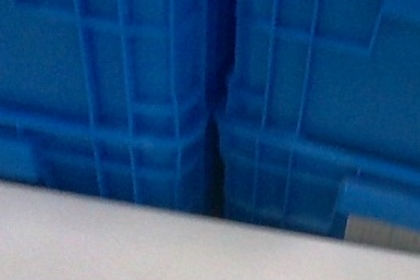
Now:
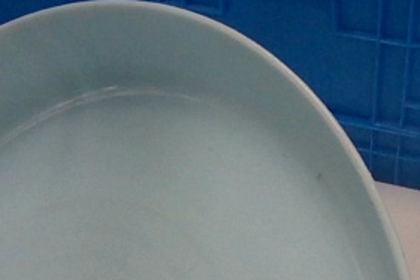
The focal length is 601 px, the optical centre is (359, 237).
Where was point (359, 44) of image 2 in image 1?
[53, 23]
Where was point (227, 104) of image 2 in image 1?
out of view
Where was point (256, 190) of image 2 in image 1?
out of view
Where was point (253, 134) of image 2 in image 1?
out of view
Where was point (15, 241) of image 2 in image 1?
out of view
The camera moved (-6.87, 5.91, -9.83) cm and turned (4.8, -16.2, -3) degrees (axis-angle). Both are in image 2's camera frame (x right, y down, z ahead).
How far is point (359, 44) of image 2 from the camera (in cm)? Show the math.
In image 1: (53, 23)
Lens distortion: small
With the camera's turn undone = (53, 23) rotated by (-4.8, 16.2, 3) degrees = (258, 85)
Shift in x = 258 − 359 = -101 px
Pixels from centre = 258 − 359 = -101 px
Depth = (focal length × move right − pixels from centre × move ahead) / shift = (601 × (-6.87) − (-101) × (-9.83)) / (-101) = (-4128.87 − 992.83) / (-101) = -5121.7 / (-101) = 50.7 cm
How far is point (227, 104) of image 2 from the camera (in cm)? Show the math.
In image 1: out of view, so can't triangulate
Estimated depth ≈ 12.6 cm
